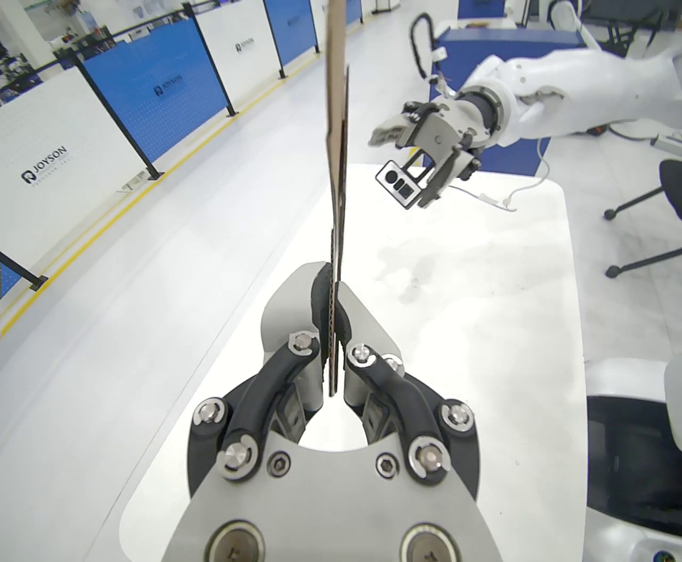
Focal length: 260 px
> Tell me the distance from the viewpoint to the spot at (528,206).
1. 57cm 2. 39cm 3. 85cm
1
> Depth-wise, how much farther is the spot at (376,25) than the spot at (398,44)?
1. 95cm 2. 332cm 3. 178cm 4. 620cm
1
> Which of the spot at (514,387) or the spot at (198,306) is the shorter distance from the camera?
1. the spot at (514,387) 2. the spot at (198,306)
1
